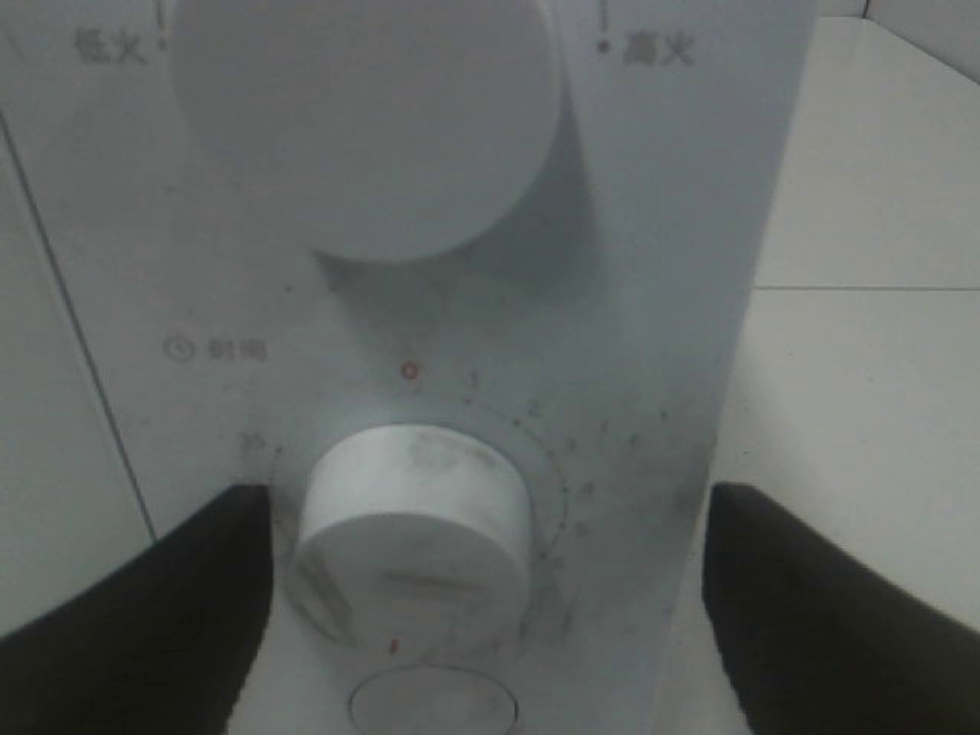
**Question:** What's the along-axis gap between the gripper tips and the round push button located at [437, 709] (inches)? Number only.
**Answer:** 0.9

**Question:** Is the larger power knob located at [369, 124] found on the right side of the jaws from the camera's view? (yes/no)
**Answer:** no

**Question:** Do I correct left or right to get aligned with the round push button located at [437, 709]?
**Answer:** left

